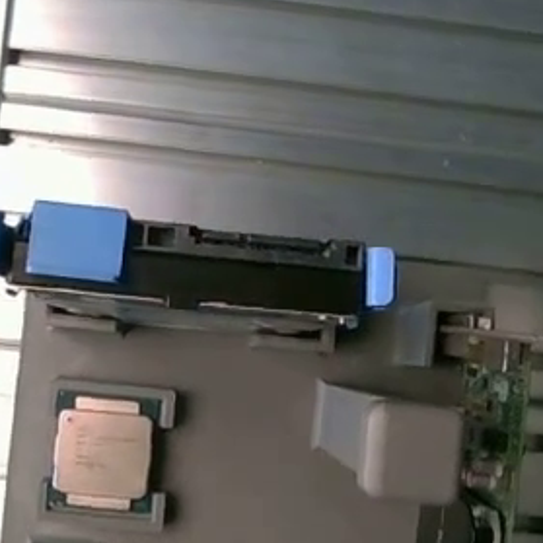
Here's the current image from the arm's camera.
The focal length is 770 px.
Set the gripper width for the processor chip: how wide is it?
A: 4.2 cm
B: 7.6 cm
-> A: 4.2 cm
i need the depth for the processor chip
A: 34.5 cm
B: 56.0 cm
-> A: 34.5 cm
